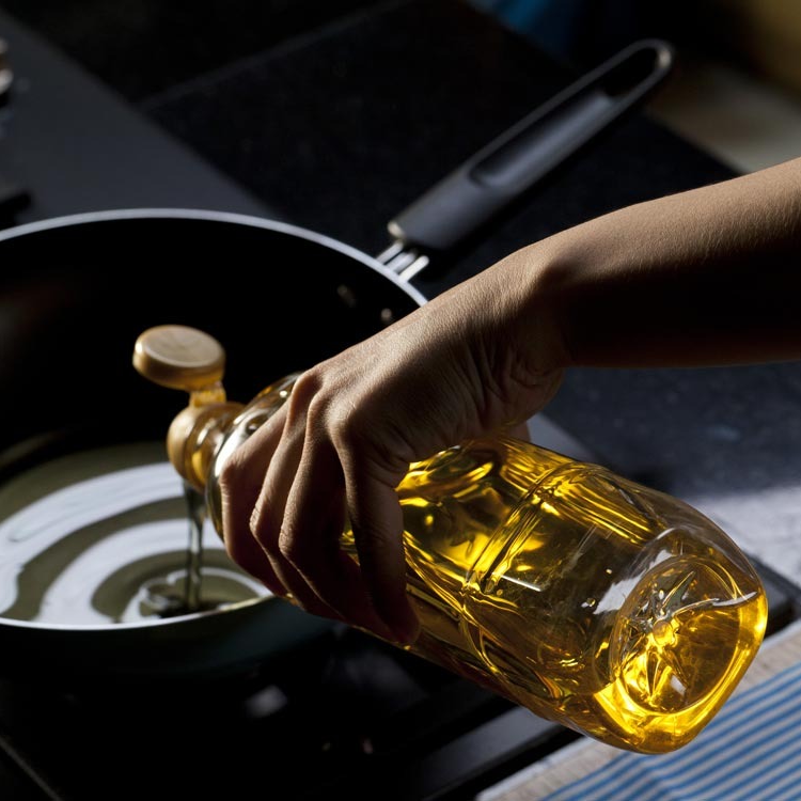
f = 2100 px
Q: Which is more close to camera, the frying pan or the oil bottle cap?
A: The oil bottle cap.
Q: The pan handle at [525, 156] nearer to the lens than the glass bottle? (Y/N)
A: N.
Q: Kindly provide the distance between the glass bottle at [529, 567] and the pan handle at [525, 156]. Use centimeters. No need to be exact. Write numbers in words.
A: Twenty-seven centimetres.
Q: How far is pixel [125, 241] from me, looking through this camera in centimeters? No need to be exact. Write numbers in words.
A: Ninety-four centimetres.
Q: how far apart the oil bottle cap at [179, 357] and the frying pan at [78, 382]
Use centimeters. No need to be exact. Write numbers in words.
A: Eighteen centimetres.
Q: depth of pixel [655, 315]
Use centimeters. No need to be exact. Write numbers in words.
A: Sixty-six centimetres.
